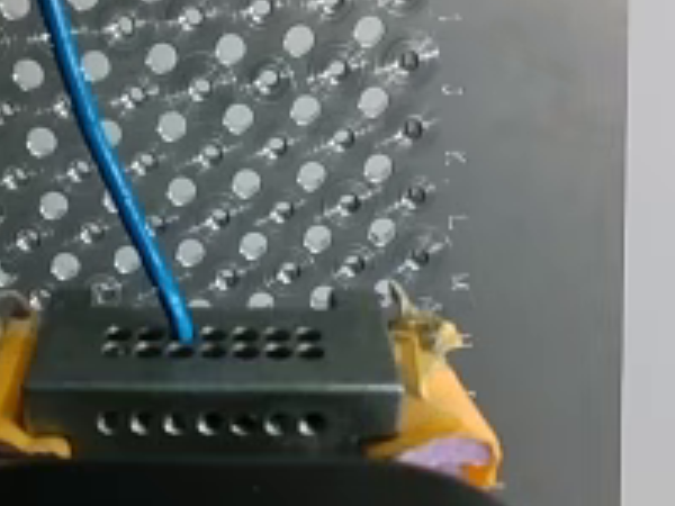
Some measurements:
In this picture, how far from the camera is pixel column 285, row 231?
=> ~314 millimeters
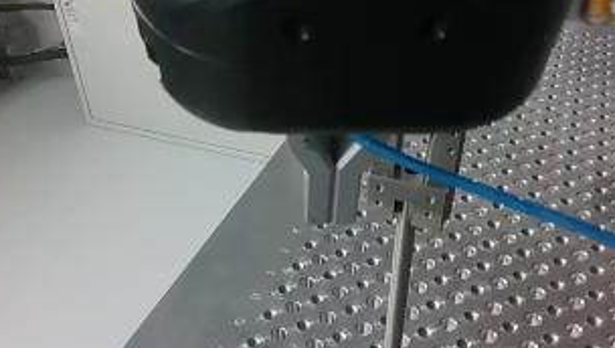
In this picture, how far from the camera is pixel column 98, row 106?
=> ~1740 millimeters
